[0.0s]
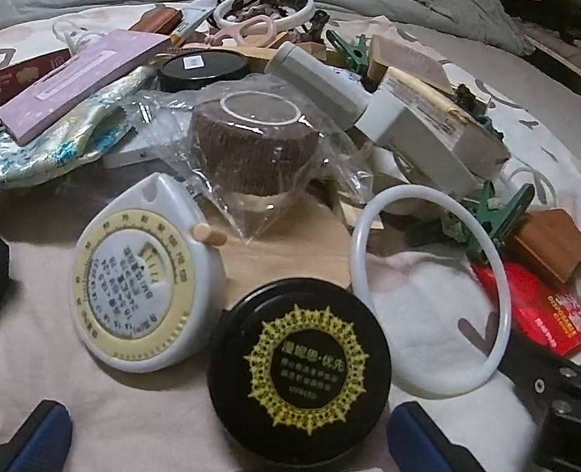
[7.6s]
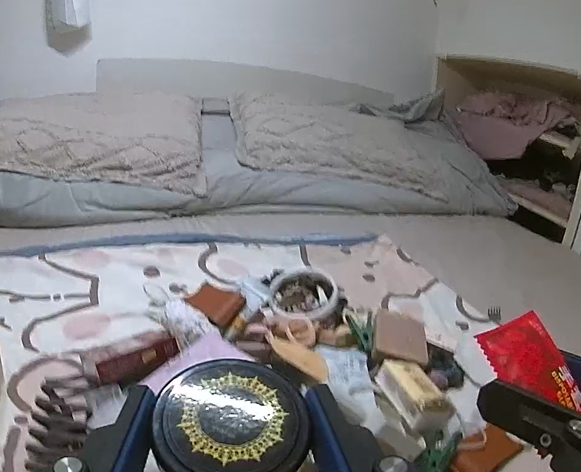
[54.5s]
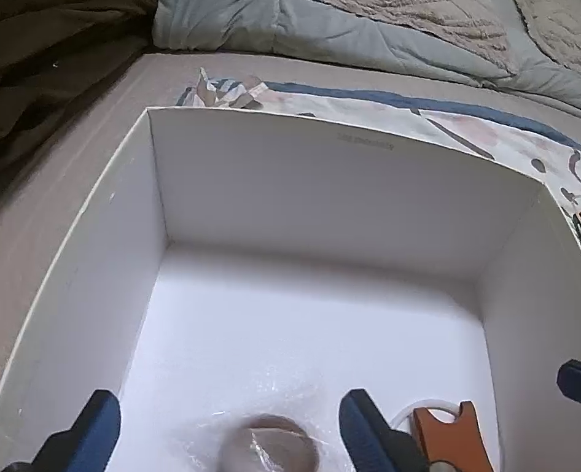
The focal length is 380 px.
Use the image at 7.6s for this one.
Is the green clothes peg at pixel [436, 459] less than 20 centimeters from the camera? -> no
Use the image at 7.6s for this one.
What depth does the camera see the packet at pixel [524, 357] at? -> 14.4 centimeters
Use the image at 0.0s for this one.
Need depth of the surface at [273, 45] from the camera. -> 24.4 centimeters
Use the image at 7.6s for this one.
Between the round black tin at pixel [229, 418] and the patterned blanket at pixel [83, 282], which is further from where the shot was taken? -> the patterned blanket
